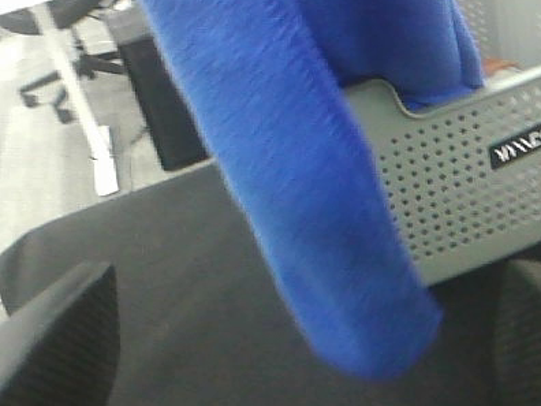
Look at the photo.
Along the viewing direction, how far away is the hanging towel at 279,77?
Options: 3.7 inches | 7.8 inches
7.8 inches
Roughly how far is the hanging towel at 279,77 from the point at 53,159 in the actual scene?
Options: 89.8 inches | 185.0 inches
89.8 inches
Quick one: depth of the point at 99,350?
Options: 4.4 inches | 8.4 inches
4.4 inches
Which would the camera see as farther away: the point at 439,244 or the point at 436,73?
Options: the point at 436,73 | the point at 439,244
the point at 439,244
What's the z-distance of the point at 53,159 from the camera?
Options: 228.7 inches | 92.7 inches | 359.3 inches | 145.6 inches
92.7 inches
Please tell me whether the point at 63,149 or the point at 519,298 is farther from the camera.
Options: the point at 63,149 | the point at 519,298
the point at 63,149
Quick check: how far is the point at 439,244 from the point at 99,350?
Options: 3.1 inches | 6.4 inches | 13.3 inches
13.3 inches
